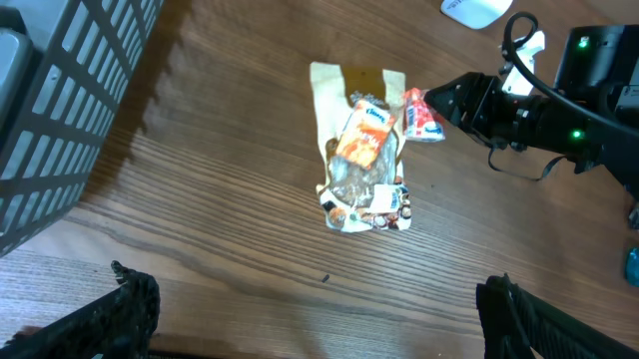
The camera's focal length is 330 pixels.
What's the overall length of the packet at (x=362, y=192)?
1) 6cm 2) 22cm 3) 11cm 4) 45cm
2

What's the distance to the packet at (x=362, y=192) from the camera position?
1) 92cm 2) 43cm 3) 10cm 4) 20cm
2

